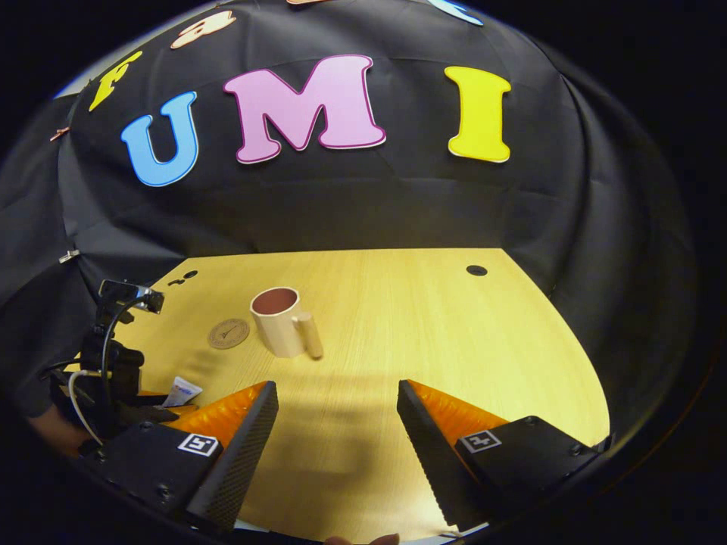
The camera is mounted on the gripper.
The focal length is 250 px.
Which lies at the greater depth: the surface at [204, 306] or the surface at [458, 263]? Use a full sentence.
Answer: Ranking the surface at [204, 306] and the surface at [458, 263] by depth, the farther comes out as the surface at [458, 263].
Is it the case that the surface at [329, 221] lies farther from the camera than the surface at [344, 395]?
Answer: yes
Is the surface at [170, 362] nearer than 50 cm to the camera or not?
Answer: yes
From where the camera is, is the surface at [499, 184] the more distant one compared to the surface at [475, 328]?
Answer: yes
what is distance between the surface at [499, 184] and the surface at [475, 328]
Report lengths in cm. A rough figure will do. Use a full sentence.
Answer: The segment joining the surface at [499, 184] and the surface at [475, 328] has a length of 42 cm.
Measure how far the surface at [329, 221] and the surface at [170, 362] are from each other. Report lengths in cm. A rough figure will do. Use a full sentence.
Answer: The distance of the surface at [329, 221] from the surface at [170, 362] is about 52 cm.
